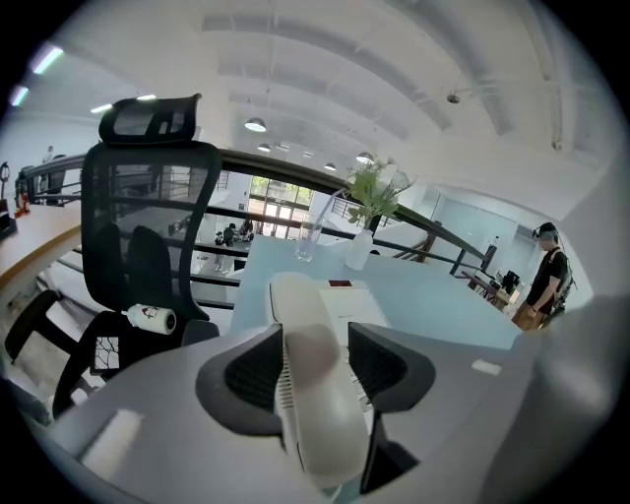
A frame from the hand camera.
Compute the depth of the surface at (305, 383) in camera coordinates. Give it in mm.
86

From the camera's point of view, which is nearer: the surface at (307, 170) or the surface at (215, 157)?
surface at (215, 157)

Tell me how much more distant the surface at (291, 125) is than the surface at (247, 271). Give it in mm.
3753

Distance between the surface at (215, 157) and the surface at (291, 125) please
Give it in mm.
5461

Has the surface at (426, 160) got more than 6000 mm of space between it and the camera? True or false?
False

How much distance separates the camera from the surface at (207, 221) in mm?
4115

